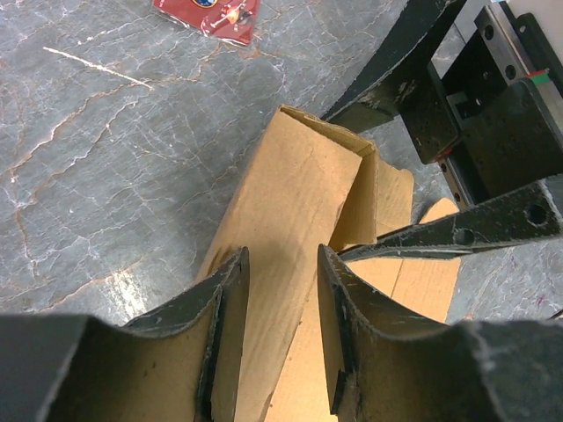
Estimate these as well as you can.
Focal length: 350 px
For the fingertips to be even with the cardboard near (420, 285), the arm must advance 0.047 metres.
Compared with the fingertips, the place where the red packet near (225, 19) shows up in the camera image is higher.
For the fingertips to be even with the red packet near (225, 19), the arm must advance 0.188 metres.
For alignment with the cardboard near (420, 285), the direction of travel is right.
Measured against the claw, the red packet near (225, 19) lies left.
